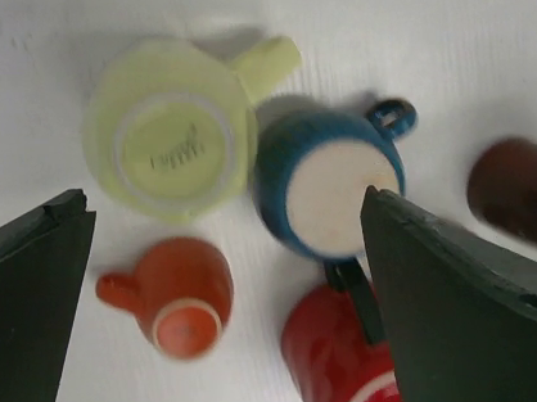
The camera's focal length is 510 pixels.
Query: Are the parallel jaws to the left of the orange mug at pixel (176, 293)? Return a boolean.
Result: False
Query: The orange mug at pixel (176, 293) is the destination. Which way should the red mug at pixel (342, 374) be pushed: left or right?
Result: Left.
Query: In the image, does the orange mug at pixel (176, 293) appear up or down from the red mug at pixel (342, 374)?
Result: Up.
